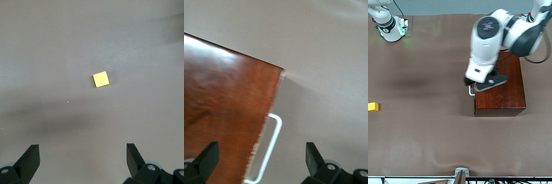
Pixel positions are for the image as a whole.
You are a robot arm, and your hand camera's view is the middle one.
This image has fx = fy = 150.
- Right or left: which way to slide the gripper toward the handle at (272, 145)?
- right
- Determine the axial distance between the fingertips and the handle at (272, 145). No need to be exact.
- 31 centimetres
